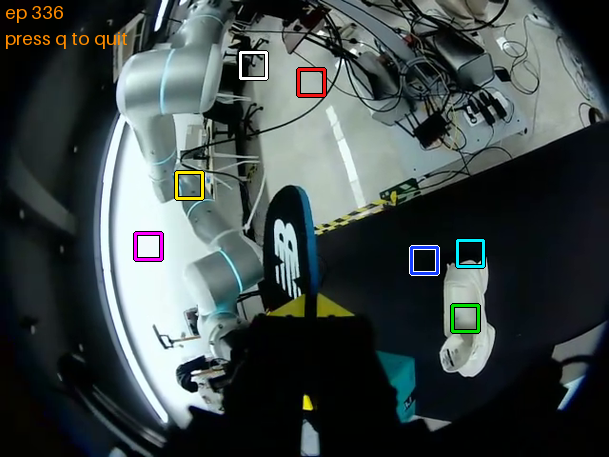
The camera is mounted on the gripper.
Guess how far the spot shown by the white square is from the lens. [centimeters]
307.5 cm
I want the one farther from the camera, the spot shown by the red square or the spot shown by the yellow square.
The spot shown by the red square
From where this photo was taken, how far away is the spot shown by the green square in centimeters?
24.4 cm
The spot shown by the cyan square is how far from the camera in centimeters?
29.9 cm
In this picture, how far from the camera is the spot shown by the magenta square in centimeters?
219.0 cm
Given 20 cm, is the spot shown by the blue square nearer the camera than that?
No
